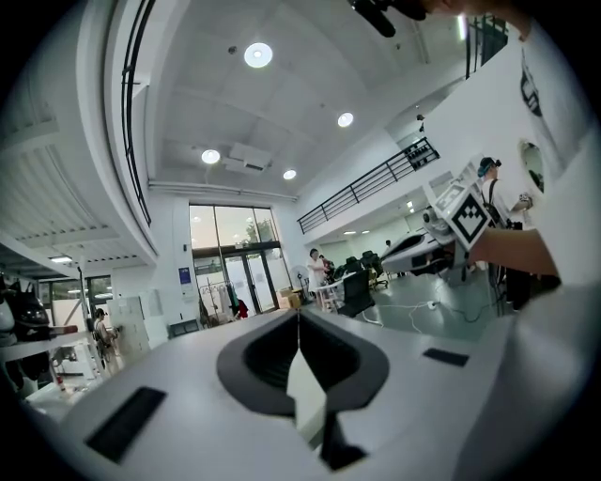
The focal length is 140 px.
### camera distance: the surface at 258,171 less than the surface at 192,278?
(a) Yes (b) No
b

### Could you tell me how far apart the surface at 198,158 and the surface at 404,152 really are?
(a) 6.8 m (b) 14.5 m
a

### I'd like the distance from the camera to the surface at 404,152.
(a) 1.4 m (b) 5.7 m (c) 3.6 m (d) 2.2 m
c

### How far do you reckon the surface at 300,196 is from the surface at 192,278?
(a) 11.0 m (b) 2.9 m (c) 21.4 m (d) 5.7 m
d

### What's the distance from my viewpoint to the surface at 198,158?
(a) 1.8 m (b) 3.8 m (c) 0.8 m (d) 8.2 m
b

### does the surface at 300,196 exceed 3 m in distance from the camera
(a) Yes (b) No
a

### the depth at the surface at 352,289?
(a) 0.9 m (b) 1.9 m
b

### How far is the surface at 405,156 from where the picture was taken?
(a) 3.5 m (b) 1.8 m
a

